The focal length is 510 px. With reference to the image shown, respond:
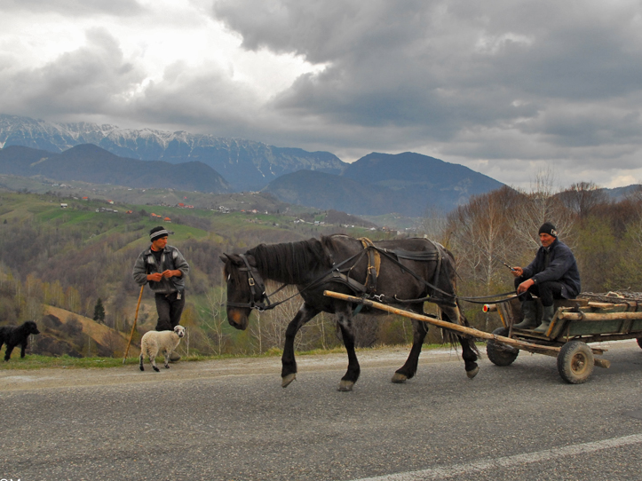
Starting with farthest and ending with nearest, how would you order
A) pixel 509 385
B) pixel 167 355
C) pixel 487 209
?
pixel 487 209 → pixel 167 355 → pixel 509 385

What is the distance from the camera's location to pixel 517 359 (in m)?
9.28

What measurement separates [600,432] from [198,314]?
232 feet

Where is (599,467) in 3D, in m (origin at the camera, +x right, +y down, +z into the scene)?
(2.40, 1.95, 4.52)

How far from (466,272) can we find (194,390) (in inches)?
1722

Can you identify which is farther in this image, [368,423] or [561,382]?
[561,382]

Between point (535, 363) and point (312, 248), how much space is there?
14.8 ft

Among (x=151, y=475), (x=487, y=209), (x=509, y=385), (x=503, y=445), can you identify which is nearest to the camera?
(x=151, y=475)

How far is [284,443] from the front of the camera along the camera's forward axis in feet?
16.2

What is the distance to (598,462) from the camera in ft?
15.1

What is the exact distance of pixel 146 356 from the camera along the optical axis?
873cm

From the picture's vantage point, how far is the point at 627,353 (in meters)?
9.74

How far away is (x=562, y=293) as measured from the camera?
25.5 feet

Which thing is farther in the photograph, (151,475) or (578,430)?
(578,430)

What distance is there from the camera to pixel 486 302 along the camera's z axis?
28.2 feet

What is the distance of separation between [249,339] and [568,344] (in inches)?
1755

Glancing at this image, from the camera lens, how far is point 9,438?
494 cm

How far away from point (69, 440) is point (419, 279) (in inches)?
202

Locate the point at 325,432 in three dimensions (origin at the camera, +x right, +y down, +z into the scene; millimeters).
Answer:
(42, 1950, 5265)

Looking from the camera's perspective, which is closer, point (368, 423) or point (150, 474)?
point (150, 474)

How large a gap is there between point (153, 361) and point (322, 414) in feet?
12.7

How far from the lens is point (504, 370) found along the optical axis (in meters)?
8.30

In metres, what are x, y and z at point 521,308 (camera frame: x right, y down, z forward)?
(3.32, 1.12, 8.57)
